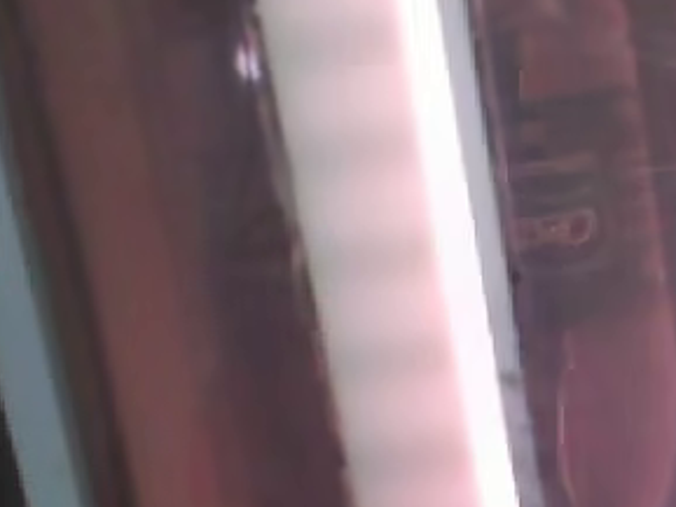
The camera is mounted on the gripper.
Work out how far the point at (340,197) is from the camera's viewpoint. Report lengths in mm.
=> 89
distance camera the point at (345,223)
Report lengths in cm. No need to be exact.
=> 9
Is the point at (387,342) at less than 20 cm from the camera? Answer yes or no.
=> Yes.
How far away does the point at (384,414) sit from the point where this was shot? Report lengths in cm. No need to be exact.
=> 8
